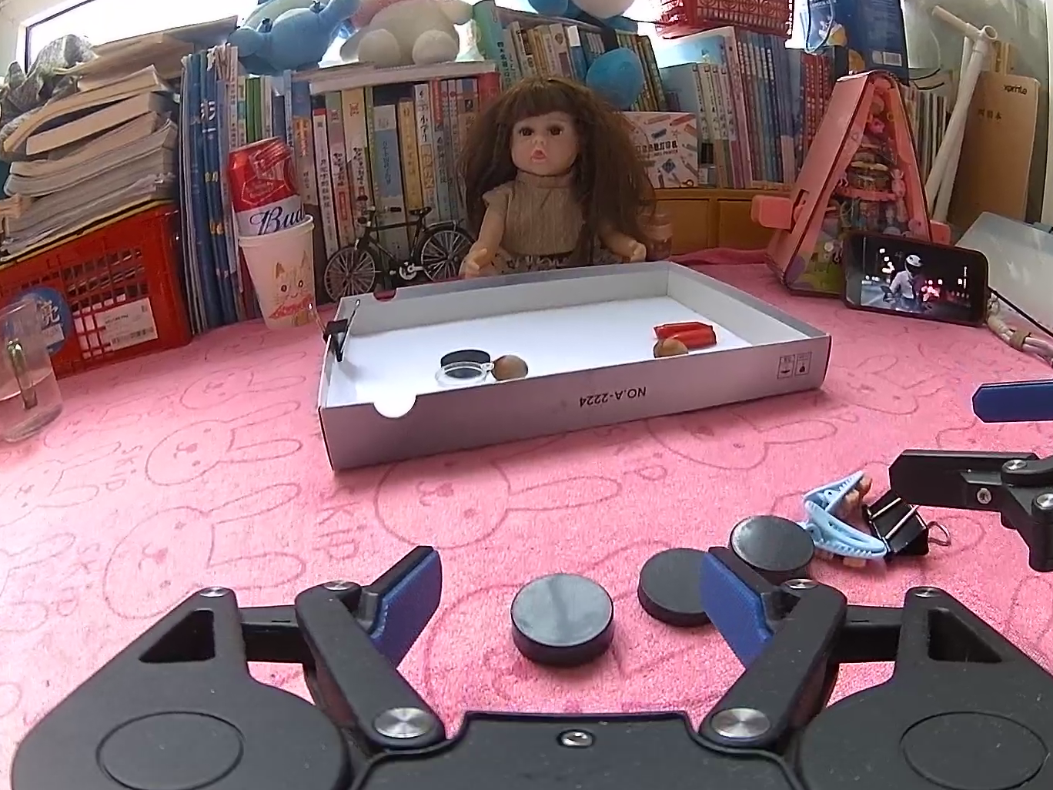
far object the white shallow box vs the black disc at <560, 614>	The white shallow box
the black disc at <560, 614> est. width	3.2 cm
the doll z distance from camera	53.1 cm
